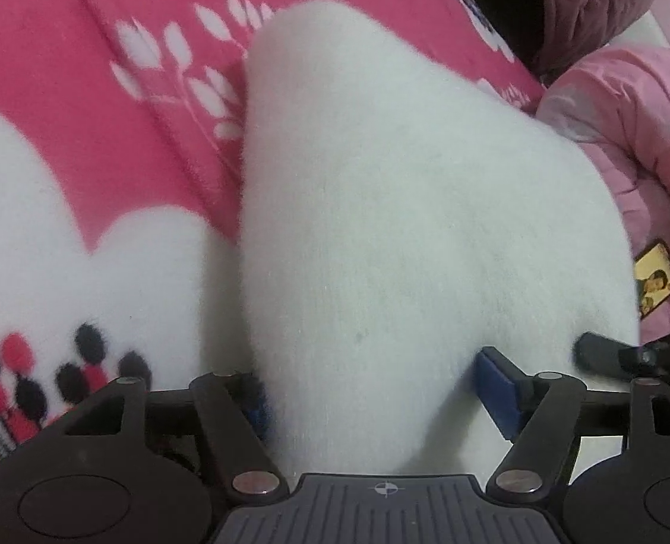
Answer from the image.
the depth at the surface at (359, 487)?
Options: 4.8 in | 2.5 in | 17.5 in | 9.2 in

2.5 in

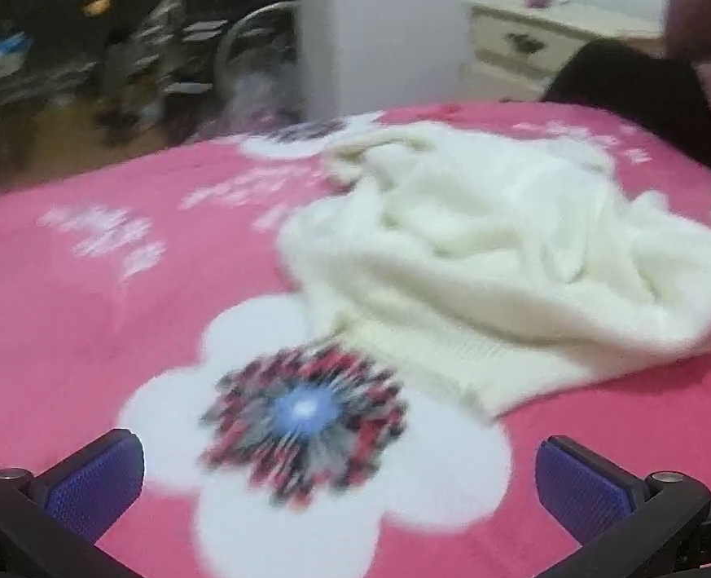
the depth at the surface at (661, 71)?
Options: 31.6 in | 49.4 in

31.6 in

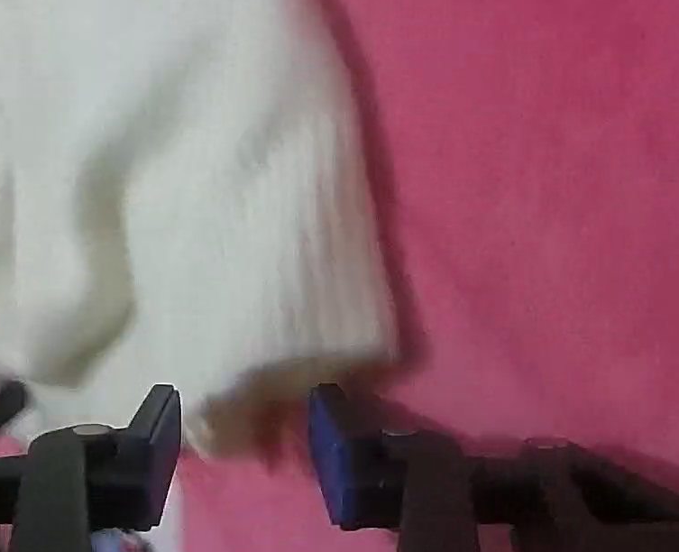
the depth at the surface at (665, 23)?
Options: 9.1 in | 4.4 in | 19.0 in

4.4 in

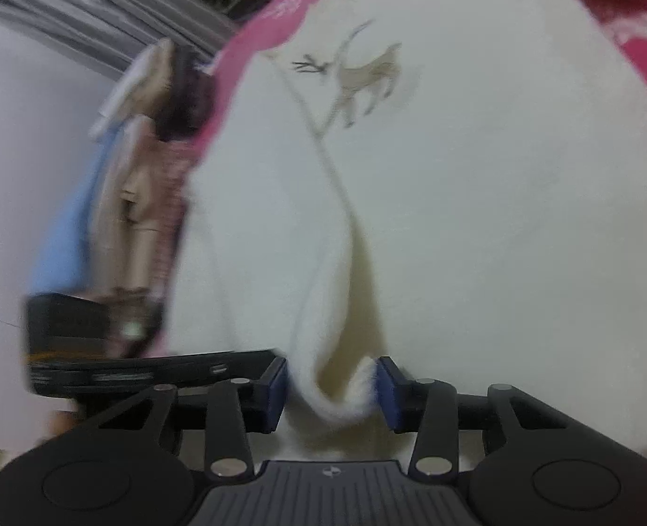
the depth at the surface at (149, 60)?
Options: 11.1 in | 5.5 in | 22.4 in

22.4 in

